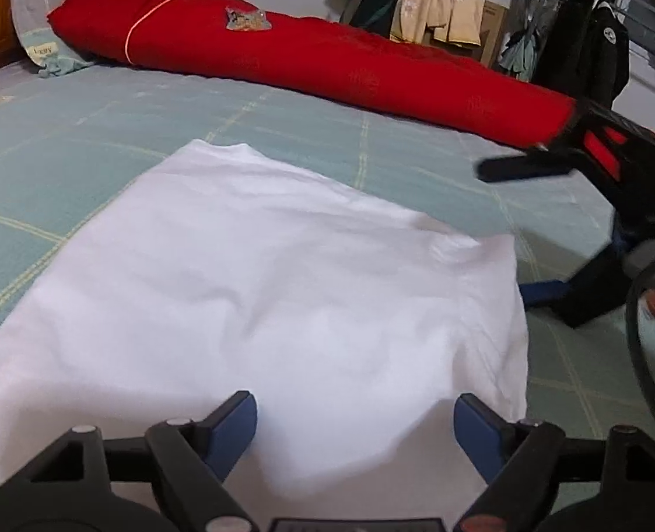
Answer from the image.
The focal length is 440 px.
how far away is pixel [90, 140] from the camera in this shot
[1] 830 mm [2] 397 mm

[2]

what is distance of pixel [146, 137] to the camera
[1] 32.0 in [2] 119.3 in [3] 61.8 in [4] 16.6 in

[4]

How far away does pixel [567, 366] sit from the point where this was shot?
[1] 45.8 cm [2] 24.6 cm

[2]

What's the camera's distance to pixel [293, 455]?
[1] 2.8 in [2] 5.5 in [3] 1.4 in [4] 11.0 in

[2]

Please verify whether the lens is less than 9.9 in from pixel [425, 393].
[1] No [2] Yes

[2]

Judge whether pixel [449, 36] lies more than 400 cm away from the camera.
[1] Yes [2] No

[2]

